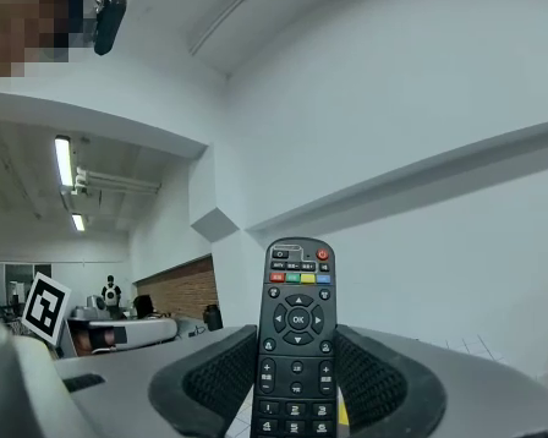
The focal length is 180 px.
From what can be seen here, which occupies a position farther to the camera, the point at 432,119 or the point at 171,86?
the point at 171,86

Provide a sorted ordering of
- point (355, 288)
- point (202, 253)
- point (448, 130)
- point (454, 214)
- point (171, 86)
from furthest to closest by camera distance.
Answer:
point (202, 253)
point (171, 86)
point (355, 288)
point (454, 214)
point (448, 130)

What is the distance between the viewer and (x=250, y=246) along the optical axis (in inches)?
47.30

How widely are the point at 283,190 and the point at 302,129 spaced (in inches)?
14.25

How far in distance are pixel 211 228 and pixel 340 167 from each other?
947 mm

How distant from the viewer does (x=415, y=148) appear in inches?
23.07

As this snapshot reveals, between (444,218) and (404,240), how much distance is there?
205 mm

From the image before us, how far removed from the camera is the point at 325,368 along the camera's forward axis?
83 mm

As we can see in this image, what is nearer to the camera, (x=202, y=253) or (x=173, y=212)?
(x=202, y=253)

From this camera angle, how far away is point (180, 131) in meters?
1.187

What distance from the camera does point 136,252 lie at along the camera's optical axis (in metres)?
4.102

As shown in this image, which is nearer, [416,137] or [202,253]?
[416,137]

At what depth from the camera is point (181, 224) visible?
2.069 metres

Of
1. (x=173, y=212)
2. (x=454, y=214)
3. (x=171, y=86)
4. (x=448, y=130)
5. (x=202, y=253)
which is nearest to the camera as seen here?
(x=448, y=130)

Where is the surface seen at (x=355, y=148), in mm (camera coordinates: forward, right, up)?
(762, 359, 324)

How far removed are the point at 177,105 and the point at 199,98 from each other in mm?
252

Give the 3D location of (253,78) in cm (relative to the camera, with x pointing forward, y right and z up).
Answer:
(137.7, -19.3, 117.8)

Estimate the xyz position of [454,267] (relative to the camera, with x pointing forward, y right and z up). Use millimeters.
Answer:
(545, 749, -192)

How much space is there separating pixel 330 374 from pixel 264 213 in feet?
3.370

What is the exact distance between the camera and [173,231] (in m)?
2.245

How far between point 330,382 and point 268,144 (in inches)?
47.54

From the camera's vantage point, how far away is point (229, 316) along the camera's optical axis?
122.8 cm

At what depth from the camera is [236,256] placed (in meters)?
1.201
